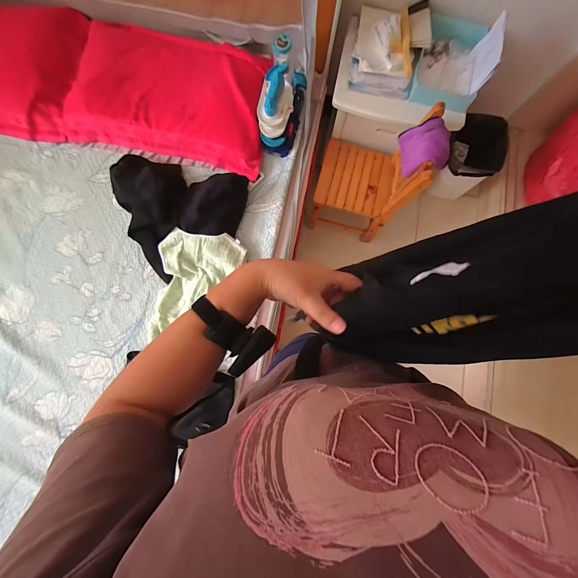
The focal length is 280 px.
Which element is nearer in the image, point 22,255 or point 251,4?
point 251,4

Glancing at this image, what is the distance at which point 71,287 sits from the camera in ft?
3.062

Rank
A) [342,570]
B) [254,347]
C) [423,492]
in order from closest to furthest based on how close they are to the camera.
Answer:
1. [342,570]
2. [423,492]
3. [254,347]

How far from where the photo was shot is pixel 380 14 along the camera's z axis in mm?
863

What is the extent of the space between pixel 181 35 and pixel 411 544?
1.364 metres

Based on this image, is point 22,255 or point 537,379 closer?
point 537,379

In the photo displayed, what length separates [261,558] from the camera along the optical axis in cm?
12.8

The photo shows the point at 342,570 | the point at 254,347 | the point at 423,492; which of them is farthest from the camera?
the point at 254,347

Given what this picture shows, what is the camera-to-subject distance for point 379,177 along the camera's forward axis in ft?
3.499

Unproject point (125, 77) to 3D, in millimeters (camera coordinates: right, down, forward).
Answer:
(-541, -699, 921)

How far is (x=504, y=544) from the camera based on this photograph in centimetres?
12.9

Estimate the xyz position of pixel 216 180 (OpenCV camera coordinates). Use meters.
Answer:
(-0.231, -0.346, 0.889)

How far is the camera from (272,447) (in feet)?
0.532

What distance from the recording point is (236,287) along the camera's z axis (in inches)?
12.92

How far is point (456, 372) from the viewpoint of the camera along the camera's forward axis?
1186mm

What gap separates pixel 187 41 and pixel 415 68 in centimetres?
76.4

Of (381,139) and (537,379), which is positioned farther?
(381,139)

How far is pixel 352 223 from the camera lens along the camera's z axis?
4.357 ft

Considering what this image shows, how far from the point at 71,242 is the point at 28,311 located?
262mm

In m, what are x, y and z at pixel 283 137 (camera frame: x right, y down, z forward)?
(-0.020, -0.525, 0.964)

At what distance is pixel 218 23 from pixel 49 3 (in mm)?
563

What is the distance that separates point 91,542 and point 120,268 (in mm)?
948

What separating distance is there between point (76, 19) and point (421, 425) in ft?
5.057
